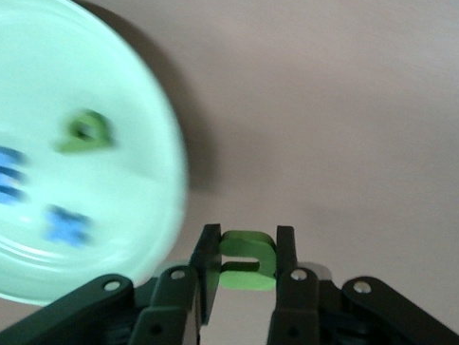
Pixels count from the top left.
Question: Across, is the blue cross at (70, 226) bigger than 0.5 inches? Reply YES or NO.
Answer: YES

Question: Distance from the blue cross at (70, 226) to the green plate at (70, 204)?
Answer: Best guess: 0.6 inches.

